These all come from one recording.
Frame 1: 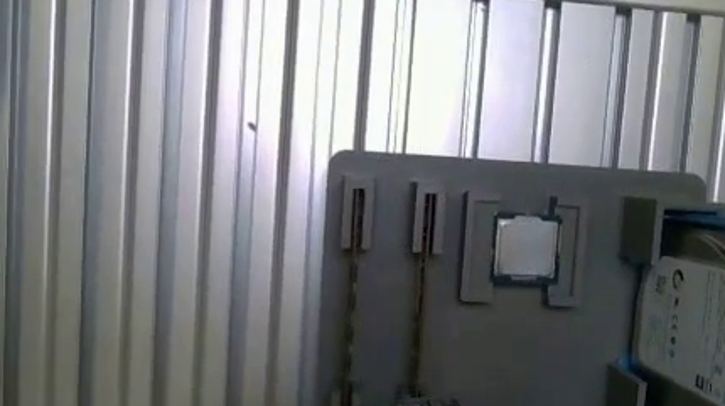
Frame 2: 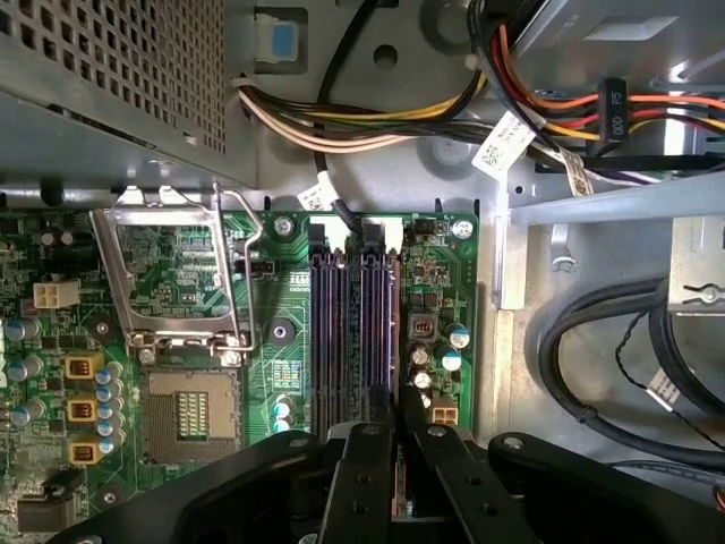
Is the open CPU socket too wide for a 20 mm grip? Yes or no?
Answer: yes
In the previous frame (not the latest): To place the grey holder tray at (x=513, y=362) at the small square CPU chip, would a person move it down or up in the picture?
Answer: up
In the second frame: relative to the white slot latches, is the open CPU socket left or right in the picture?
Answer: left
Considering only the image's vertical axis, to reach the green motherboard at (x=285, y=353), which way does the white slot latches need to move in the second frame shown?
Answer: down
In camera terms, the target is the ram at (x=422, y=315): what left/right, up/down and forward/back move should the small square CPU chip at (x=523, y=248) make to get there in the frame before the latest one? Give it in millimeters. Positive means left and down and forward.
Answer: [+52, +36, +8]
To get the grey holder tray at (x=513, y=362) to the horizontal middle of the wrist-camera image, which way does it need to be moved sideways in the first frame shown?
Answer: left
